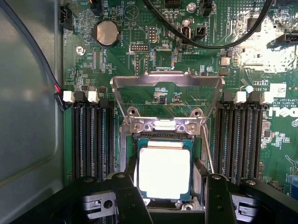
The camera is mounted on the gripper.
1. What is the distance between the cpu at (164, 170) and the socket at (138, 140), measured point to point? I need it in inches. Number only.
1.3
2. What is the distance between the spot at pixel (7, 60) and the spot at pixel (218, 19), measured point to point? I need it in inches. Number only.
6.2
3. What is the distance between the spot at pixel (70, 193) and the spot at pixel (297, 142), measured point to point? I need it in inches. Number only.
7.1
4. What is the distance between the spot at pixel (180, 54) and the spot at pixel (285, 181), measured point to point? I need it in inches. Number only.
5.7
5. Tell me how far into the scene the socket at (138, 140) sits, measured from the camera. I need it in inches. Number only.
6.2
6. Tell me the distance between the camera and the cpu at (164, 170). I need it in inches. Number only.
5.9
